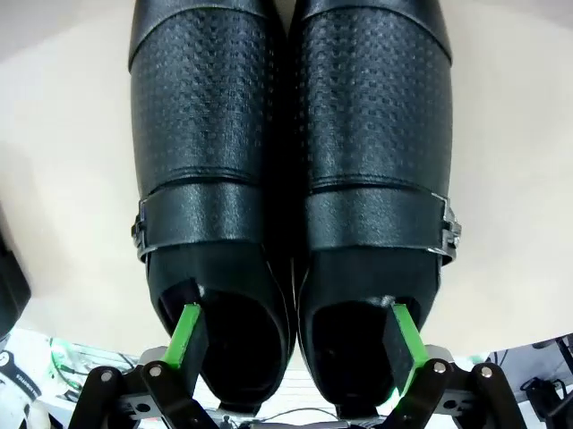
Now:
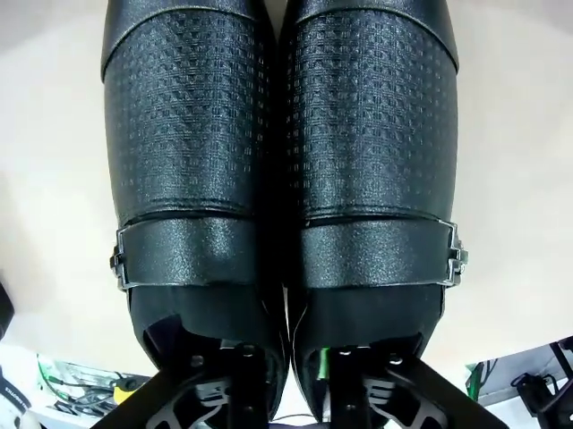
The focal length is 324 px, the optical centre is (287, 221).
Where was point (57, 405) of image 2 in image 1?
[67, 394]
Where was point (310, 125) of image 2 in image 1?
[313, 106]
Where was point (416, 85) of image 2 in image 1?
[409, 72]
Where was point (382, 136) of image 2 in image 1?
[377, 115]
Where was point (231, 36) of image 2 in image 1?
[245, 31]
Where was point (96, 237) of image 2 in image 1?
[116, 219]
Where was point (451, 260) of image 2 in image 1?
[444, 231]
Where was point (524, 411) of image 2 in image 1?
[532, 416]
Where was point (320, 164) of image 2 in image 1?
[321, 140]
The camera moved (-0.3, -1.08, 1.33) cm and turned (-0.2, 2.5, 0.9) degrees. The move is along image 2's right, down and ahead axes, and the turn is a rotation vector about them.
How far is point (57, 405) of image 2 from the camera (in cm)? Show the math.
Same point in image 1: (67, 394)
Lens distortion: too large to triangulate
Estimated depth ≈ 59.4 cm
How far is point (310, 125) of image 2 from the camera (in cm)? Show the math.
Same point in image 1: (313, 106)
Lens distortion: small
With the camera's turn undone = (313, 106) rotated by (0.2, -2.5, -0.9) degrees = (297, 105)
Shift in y = 105 − 125 = -20 px
Pixels from centre = 105 − 221 = -116 px
Depth = (focal length × move down − pixels from centre × move ahead) ÷ shift = (324 × (-1.08) − (-116) × 1.33) ÷ (-20) = (-349.92 − (-154.28)) ÷ (-20) = -195.64 ÷ (-20) = 9.8 cm
